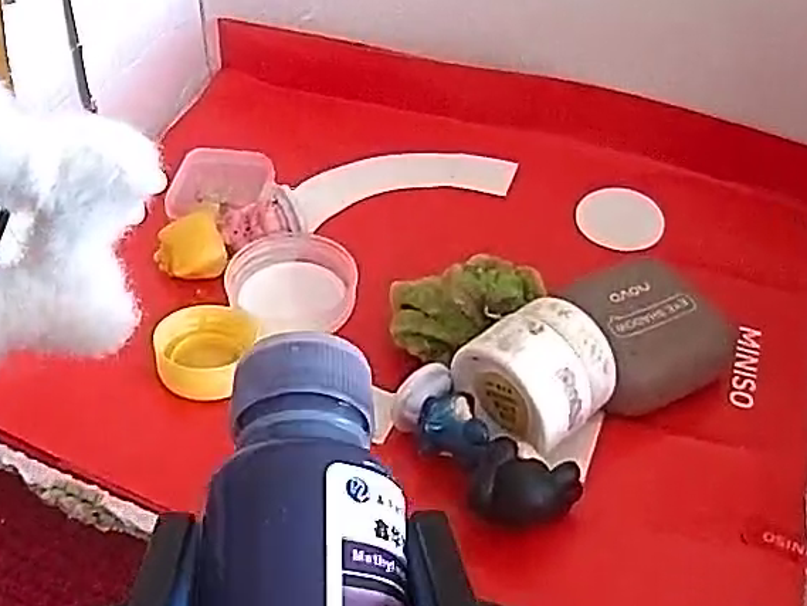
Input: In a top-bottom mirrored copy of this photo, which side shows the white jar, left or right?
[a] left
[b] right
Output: [b] right
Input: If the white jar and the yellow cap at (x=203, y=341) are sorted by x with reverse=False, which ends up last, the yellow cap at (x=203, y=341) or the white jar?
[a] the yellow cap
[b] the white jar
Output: [b] the white jar
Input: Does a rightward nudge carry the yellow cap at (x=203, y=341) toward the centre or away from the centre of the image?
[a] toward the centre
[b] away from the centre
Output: [a] toward the centre
